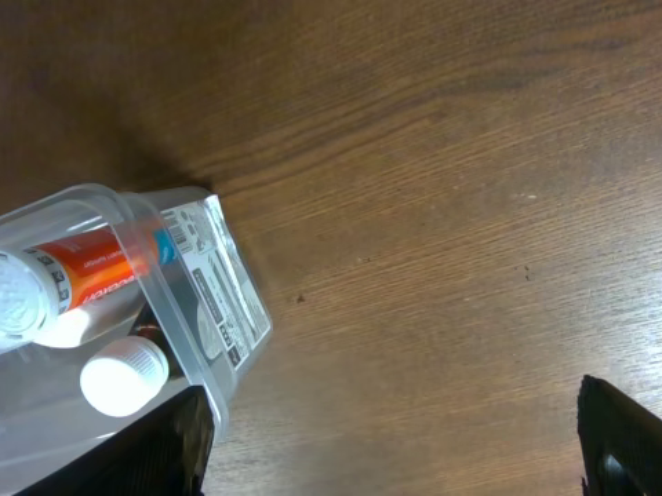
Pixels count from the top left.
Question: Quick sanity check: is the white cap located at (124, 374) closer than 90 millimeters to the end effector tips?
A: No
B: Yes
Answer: A: No

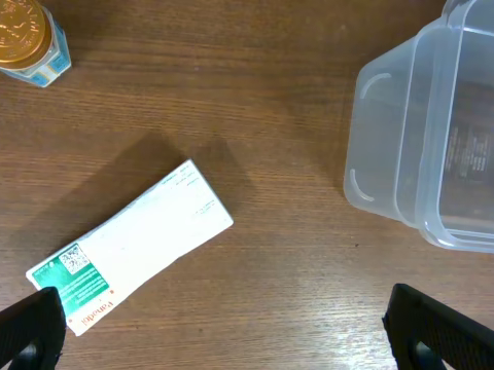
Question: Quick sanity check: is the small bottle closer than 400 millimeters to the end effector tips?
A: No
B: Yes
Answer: B: Yes

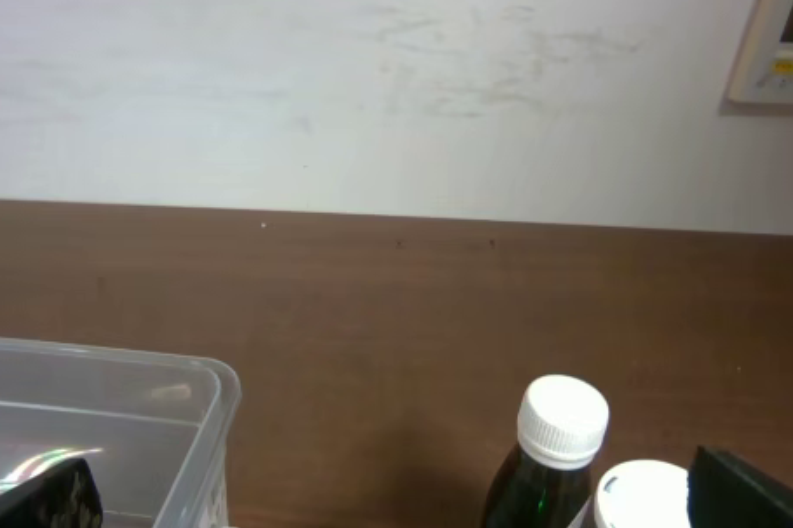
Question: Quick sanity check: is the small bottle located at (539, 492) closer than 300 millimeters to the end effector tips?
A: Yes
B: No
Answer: A: Yes

